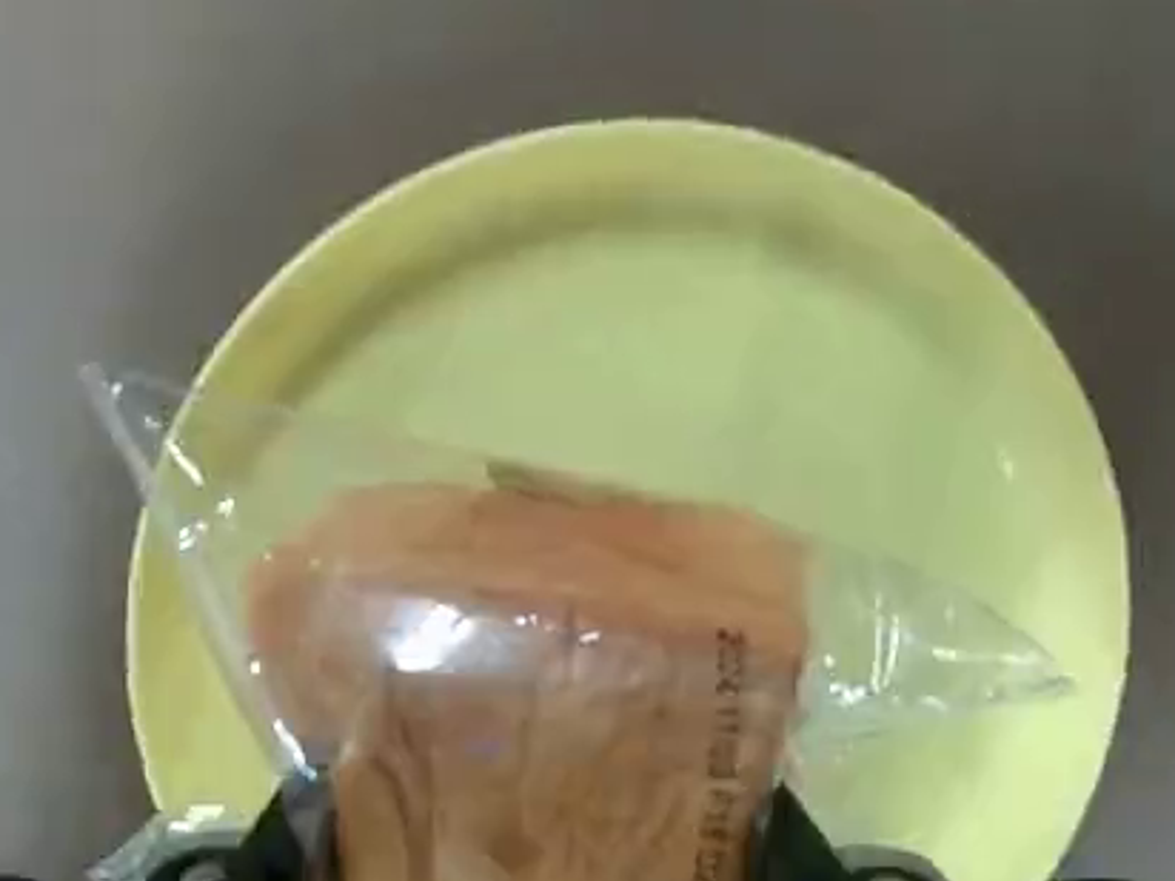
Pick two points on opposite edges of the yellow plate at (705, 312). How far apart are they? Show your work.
Real size ≈ 16.7 cm
Edge pixels: (404, 182), (1119, 693)
Size in the image = √((1119 − 404)² + (693 − 182)²) = 879 px
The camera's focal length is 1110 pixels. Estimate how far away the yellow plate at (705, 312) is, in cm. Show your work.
Depth = focal length × real size ÷ size in the image = 1110 × 16.7 ÷ 879 = 21.1 cm
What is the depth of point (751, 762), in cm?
11.7
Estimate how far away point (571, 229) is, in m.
0.207
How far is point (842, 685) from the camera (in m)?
0.207
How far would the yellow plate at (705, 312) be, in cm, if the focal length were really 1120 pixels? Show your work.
Depth = focal length × real size ÷ size in the image = 1120 × 16.7 ÷ 879 = 21.3 cm
